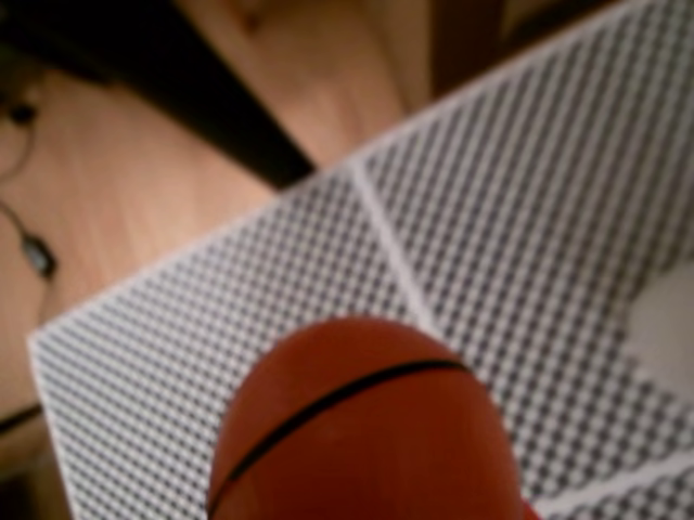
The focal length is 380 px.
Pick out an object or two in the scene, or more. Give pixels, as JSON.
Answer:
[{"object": "small dark-orange toy basketball", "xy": [363, 429]}]

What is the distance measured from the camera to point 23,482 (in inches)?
40.26

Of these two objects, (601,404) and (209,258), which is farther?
(209,258)

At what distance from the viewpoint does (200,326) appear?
24.8 cm

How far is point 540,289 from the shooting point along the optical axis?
0.205 m

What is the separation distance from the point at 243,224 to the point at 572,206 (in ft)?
0.631

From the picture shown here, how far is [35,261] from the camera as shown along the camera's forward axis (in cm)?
103.2

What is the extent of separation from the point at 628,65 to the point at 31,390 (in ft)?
4.654

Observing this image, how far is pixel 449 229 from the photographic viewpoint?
0.216m

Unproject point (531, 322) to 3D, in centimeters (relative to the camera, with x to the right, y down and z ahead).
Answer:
(10.1, 3.1, 20.5)

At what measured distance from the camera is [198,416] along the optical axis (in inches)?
9.66

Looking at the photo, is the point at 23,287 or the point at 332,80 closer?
the point at 332,80

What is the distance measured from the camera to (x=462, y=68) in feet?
1.346

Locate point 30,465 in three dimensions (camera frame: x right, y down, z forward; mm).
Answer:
(-868, 554, 1019)

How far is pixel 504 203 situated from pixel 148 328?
24.1 cm

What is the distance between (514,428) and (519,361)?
36 millimetres

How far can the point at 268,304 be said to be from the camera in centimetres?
23.8
